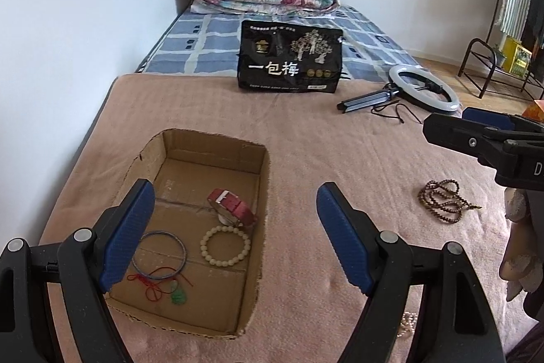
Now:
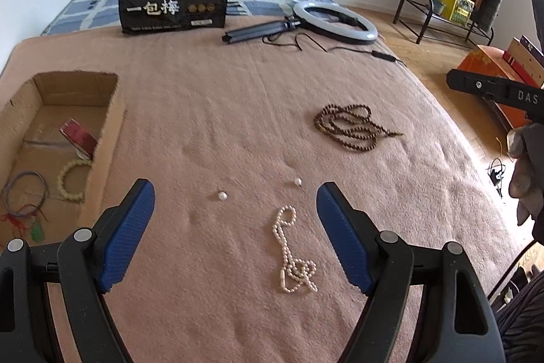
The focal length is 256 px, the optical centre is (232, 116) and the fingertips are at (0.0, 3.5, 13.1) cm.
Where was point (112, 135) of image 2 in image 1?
[262, 207]
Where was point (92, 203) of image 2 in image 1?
[257, 275]
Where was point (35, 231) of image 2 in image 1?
[177, 295]
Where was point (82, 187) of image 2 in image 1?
[232, 255]
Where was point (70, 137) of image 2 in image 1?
[228, 209]
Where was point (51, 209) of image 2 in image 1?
[195, 274]
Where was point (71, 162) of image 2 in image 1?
[215, 228]
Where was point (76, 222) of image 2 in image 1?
[228, 290]
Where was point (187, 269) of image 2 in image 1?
[326, 324]
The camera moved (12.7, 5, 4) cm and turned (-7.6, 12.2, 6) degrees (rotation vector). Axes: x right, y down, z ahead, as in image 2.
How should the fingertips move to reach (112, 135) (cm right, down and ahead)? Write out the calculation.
In image 1: (262, 207)
Lens distortion: too large to triangulate
Depth by eye ≈ 28.8 cm
Right of the camera ≈ -14.8 cm
Down from the camera ≈ 2.3 cm
Offset = (right, down, depth) − fingertips = (-14.8, 2.3, 28.8) − (0.0, 3.5, 13.1) = (-14.8, -1.2, 15.7) cm
Between the fingers? no
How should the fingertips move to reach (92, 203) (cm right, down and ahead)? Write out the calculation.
In image 1: (257, 275)
Lens distortion: too large to triangulate
Depth by eye ≈ 21.5 cm
Right of the camera ≈ -13.9 cm
Down from the camera ≈ 8.7 cm
Offset = (right, down, depth) − fingertips = (-13.9, 8.7, 21.5) − (0.0, 3.5, 13.1) = (-13.9, 5.2, 8.4) cm
Between the fingers? no
